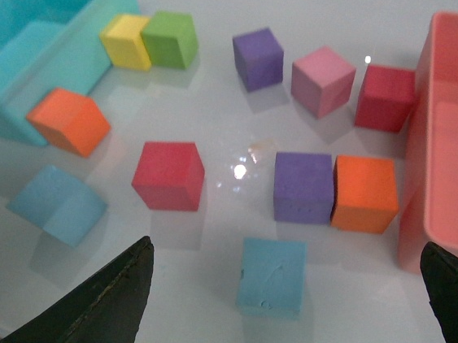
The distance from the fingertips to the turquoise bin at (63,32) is 41.9 centimetres.
